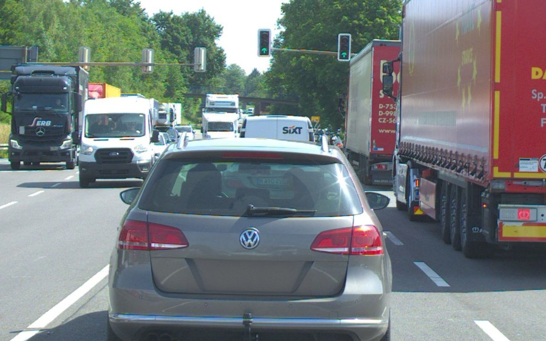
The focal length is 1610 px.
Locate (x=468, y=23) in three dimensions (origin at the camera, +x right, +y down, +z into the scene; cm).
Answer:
(255, -190, 2090)

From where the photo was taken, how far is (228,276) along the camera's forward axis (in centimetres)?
914

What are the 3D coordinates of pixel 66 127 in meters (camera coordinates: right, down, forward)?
(-7.69, -1.59, 60.23)

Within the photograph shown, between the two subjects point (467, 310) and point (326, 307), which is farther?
point (467, 310)

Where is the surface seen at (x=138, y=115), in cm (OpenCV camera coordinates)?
(-380, -155, 4567)

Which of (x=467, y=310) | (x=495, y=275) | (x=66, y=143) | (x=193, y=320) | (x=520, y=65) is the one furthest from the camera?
(x=66, y=143)

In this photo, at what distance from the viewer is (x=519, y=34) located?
661 inches

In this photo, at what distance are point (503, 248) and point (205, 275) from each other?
10779 millimetres

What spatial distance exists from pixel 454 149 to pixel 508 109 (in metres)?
6.18

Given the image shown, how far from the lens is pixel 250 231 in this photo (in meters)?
9.11

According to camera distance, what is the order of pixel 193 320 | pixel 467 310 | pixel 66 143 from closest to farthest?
1. pixel 193 320
2. pixel 467 310
3. pixel 66 143

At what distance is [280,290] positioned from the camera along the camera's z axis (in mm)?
9059

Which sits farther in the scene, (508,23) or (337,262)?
(508,23)

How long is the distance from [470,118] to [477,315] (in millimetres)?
7023

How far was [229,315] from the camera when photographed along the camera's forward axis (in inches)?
353

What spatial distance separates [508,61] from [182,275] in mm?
8254

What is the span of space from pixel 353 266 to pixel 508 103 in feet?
25.2

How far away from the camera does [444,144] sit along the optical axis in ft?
78.1

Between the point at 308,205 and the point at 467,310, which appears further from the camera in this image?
the point at 467,310

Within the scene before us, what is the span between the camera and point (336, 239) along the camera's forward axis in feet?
29.9

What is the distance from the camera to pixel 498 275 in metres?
17.4

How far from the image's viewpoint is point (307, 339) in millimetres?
9034

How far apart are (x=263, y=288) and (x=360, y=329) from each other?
60cm
